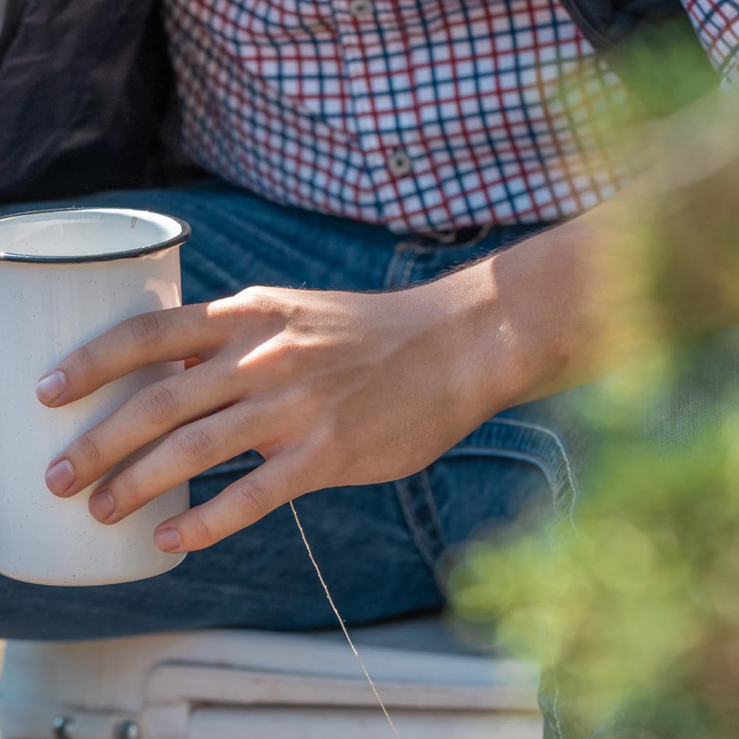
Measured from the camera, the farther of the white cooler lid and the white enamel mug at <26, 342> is the white cooler lid.
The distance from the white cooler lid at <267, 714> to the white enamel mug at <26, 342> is 0.271 m.
